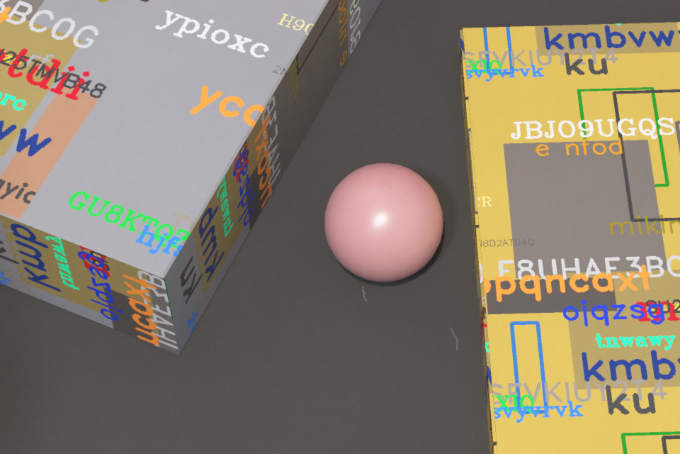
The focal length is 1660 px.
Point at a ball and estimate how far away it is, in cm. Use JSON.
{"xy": [383, 222], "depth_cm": 53.8}
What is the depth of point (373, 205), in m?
0.54
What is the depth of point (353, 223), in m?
0.54
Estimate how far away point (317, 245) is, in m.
0.58
